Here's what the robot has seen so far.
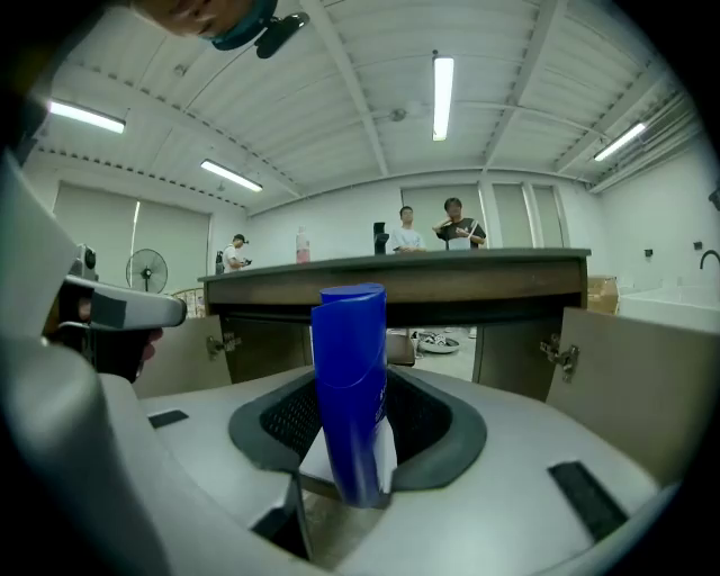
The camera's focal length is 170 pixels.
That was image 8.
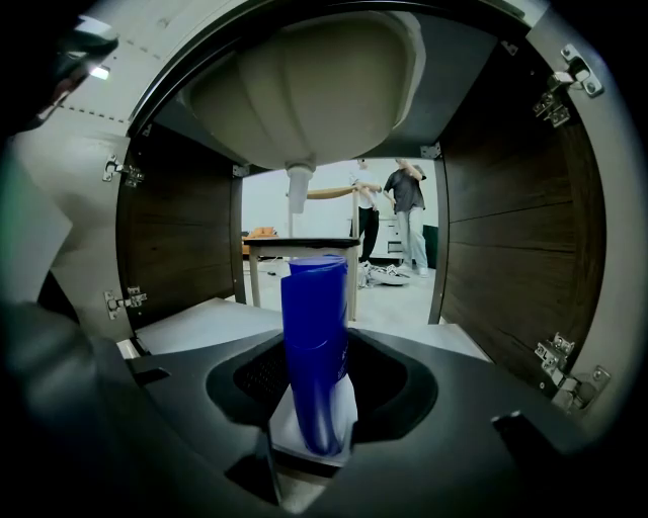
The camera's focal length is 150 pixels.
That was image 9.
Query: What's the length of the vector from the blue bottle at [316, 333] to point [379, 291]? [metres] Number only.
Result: 1.20
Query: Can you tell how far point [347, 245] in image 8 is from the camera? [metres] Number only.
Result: 3.24
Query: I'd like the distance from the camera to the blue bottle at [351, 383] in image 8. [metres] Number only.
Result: 0.07
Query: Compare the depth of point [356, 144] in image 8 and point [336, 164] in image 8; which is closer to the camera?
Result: point [356, 144] in image 8
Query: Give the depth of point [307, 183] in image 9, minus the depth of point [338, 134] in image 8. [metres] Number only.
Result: -1.66
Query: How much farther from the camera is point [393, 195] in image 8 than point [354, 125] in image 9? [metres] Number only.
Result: 2.78
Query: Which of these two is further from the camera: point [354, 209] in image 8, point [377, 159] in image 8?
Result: point [354, 209] in image 8
